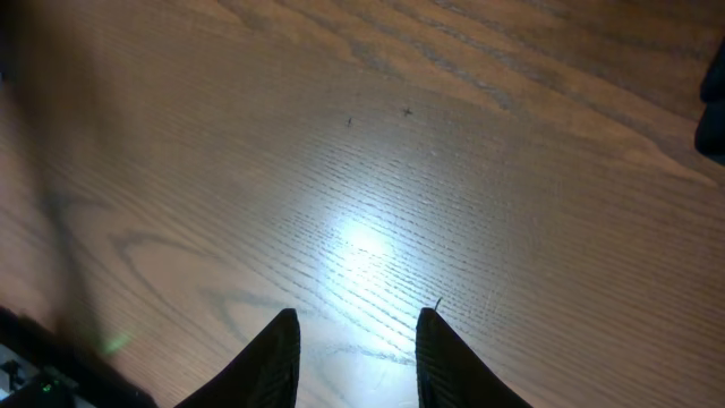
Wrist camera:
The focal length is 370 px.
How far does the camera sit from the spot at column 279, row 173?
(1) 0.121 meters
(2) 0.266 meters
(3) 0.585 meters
2
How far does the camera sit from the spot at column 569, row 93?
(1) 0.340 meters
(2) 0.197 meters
2
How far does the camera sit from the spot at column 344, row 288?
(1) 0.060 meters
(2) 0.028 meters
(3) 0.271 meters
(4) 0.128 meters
3
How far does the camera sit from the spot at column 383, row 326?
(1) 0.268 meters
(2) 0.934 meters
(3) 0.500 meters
1
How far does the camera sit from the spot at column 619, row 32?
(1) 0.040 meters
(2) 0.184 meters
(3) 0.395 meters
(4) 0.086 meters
2
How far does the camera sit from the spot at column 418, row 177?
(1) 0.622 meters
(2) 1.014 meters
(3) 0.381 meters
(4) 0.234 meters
4
